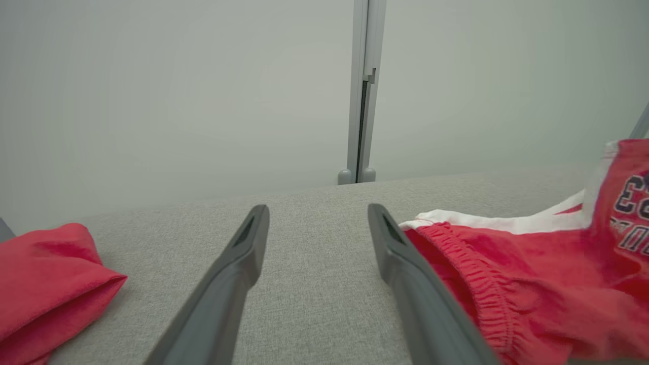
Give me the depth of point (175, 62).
Point (175, 62) sits about 0.515 meters away.
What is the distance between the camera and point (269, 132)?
I'd estimate 0.627 meters.
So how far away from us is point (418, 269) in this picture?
0.073 meters, roughly.
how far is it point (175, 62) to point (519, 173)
I'd say 0.706 meters.
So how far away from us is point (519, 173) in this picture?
Its depth is about 0.429 meters.
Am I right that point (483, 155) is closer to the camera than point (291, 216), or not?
no
